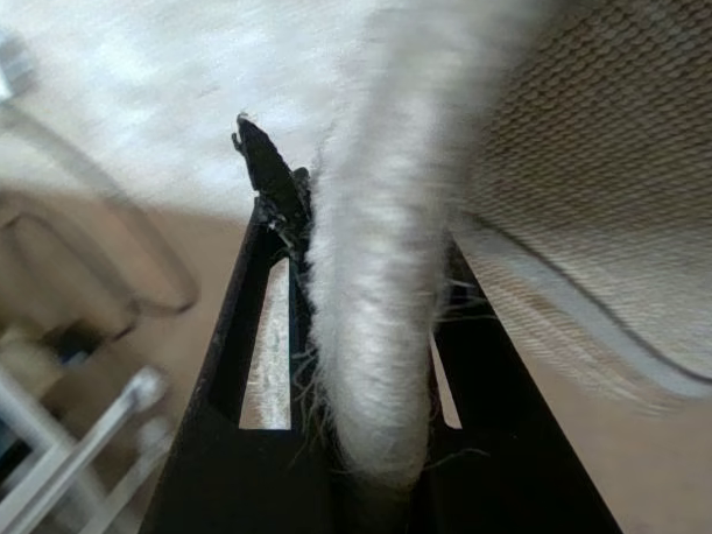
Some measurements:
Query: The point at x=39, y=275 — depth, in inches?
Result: I'd say 40.4 inches.
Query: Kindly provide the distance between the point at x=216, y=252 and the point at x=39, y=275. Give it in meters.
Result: approx 0.435 meters
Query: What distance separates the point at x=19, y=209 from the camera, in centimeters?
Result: Looks like 90.5 centimeters.
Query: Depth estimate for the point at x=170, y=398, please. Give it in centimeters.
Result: 108.8 centimeters.
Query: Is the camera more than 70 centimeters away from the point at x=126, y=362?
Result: Yes
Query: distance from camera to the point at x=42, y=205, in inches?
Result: Roughly 33.8 inches from the viewpoint.
